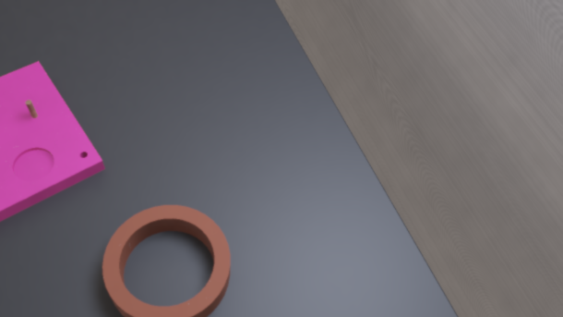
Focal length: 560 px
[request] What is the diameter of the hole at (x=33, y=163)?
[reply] 4 cm
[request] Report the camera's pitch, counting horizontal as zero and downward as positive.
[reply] 56 deg
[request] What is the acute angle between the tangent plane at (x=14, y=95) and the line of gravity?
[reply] 90 deg
